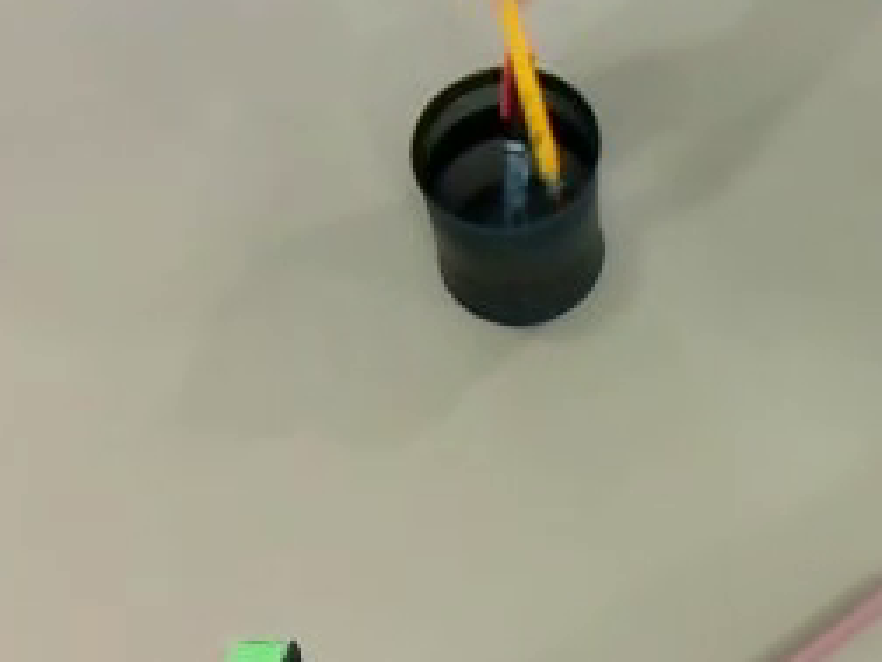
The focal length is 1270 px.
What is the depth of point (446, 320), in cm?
60.9
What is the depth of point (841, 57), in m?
0.675
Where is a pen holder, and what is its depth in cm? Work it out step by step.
Position in the image: (516, 250)
Edges: (506, 120), (513, 323)
Size in pixels = √((513 − 506)² + (323 − 120)²) = 203 px
True size ≈ 9.5 cm
Depth = focal length × true size / size in pixels = 1270 × 9.5 / 203 = 59.4 cm
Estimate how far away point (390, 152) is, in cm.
65.0
